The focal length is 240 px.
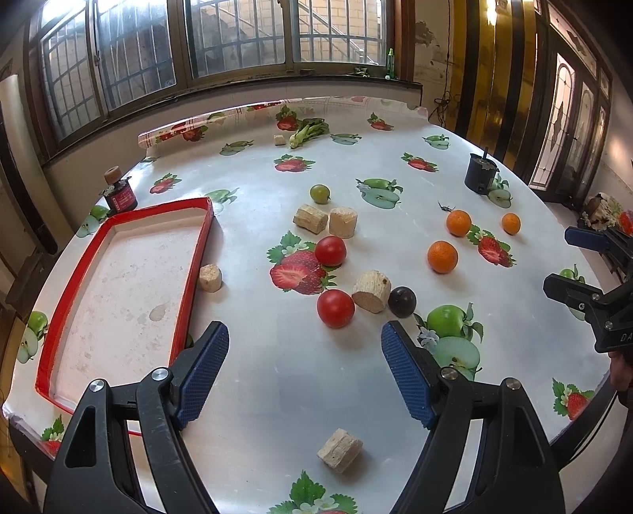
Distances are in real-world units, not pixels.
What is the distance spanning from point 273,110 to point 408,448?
0.724 meters

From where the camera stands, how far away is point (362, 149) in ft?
1.588

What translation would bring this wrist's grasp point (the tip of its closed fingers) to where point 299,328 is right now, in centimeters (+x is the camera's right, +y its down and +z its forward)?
(-0.4, 2.7, 7.9)

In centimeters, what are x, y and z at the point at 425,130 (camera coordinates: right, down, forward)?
(37.2, -39.1, 59.9)

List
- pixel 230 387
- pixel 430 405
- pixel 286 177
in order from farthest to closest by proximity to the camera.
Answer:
1. pixel 286 177
2. pixel 230 387
3. pixel 430 405

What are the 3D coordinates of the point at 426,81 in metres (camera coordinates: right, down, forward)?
(0.744, -1.081, 1.043)

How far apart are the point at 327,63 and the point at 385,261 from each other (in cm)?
138.7

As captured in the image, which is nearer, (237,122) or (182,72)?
(237,122)

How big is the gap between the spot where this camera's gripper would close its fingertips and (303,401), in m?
0.081

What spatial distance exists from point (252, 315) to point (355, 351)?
0.100 meters

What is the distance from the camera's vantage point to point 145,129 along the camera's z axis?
1.102 meters

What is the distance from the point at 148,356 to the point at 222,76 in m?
1.504

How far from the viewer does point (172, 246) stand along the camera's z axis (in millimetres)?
288

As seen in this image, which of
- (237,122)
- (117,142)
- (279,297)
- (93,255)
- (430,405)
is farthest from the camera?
(117,142)

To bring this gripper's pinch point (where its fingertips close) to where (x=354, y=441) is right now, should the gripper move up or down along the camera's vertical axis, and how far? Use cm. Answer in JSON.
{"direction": "down", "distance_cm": 8.3}

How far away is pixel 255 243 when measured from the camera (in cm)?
28.7

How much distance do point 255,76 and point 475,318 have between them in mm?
1505

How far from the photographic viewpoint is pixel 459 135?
3.804 feet

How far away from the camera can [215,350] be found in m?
0.095

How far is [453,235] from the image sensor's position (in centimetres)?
28.5

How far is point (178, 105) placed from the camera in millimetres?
1058

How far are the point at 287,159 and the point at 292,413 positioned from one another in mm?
433

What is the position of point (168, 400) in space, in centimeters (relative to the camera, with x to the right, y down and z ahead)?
(-4.4, 4.6, 6.0)

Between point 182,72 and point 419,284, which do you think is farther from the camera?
point 182,72

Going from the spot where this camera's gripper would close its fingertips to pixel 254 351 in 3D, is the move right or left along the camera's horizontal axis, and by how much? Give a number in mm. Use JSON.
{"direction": "left", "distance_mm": 42}

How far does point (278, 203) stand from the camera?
13.54 inches

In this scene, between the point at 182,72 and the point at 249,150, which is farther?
the point at 182,72
